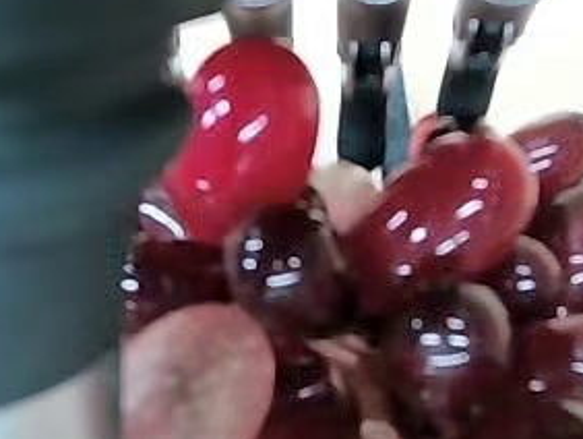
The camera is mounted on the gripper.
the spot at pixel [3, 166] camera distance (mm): 49
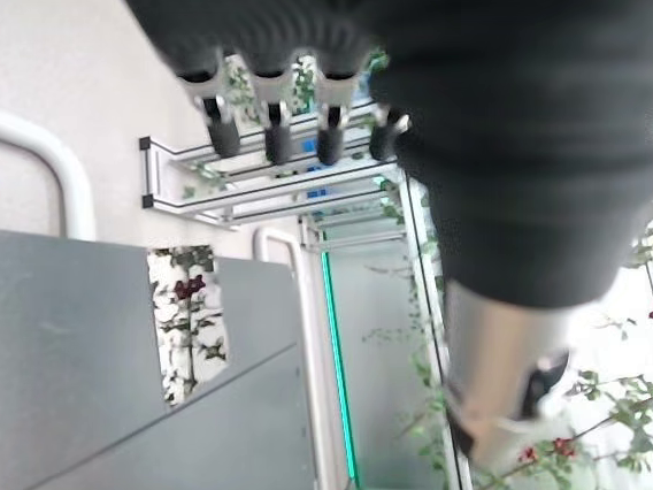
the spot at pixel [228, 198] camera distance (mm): 1055
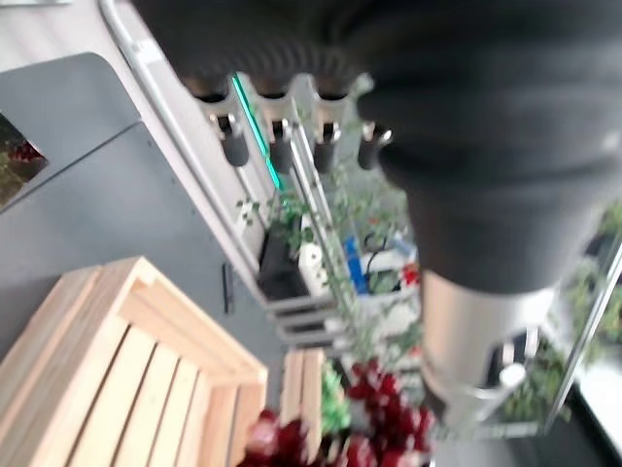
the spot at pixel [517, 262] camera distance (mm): 72
